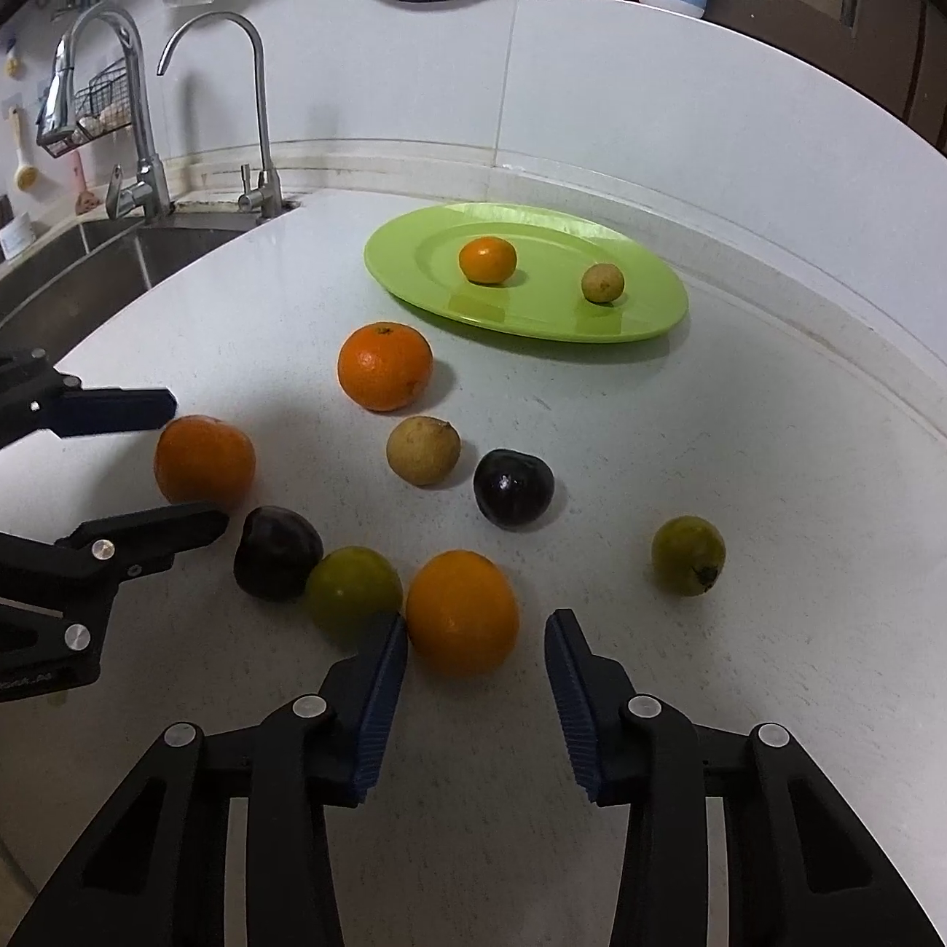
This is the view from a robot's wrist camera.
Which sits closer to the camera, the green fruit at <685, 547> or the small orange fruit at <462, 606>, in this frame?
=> The small orange fruit is nearer.
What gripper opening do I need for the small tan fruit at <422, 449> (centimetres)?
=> Roughly 2.6 centimetres.
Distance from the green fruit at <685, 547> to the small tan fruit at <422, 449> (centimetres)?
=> I'd say 9.5 centimetres.
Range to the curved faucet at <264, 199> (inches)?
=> About 13.8 inches from the camera.
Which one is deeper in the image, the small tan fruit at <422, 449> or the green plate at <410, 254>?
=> The green plate, by depth.
